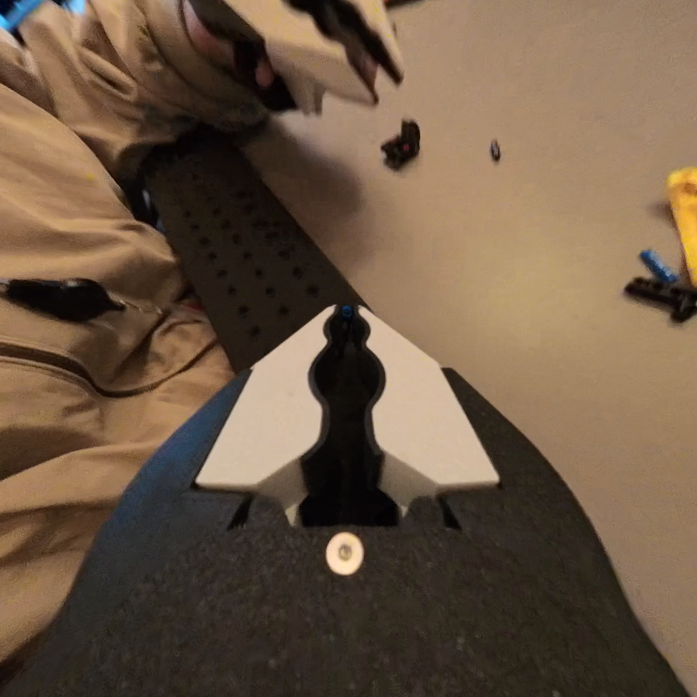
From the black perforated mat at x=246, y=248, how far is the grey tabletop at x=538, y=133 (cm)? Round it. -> about 24 cm
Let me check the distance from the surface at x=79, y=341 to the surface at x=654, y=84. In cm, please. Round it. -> about 45 cm
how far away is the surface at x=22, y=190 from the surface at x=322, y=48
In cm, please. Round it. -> about 24 cm
